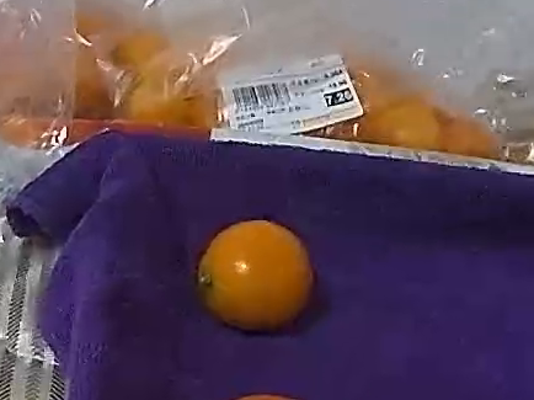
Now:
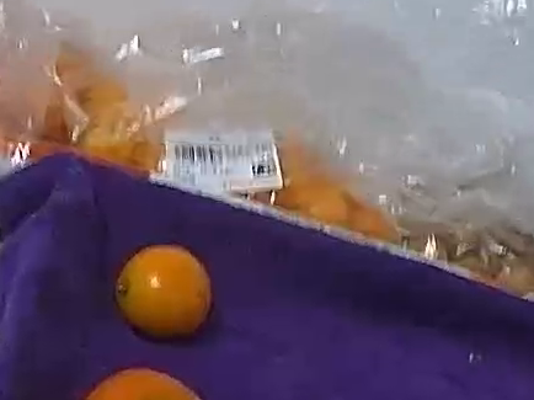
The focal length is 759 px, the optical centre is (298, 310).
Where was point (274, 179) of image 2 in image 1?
[352, 107]
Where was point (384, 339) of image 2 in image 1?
[509, 273]
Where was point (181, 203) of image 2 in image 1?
[254, 160]
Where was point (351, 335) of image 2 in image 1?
[472, 277]
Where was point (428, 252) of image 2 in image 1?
out of view
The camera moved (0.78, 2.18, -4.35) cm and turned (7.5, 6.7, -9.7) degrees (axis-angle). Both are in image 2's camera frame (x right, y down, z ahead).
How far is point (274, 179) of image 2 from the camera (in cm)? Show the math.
Match in image 1: (352, 107)
Lens distortion: too large to triangulate
Estimated depth ≈ 37.3 cm
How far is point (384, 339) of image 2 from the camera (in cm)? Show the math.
Match in image 1: (509, 273)
Lens distortion: too large to triangulate
Estimated depth ≈ 33.6 cm
